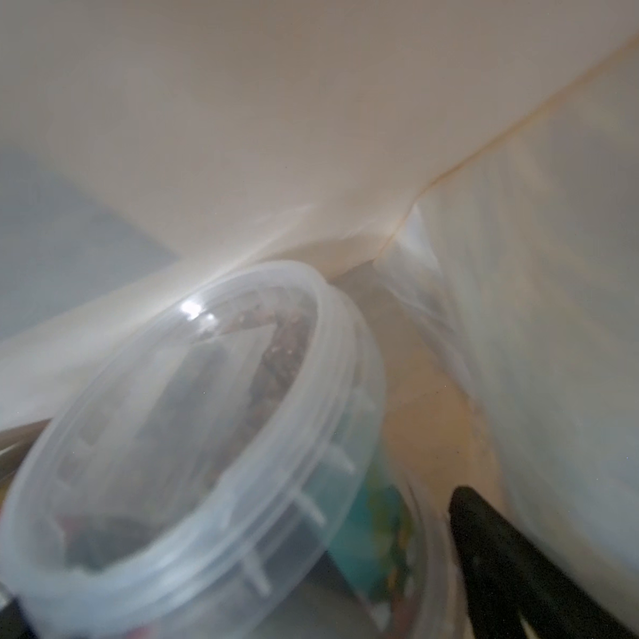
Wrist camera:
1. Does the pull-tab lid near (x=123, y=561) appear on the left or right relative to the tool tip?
left
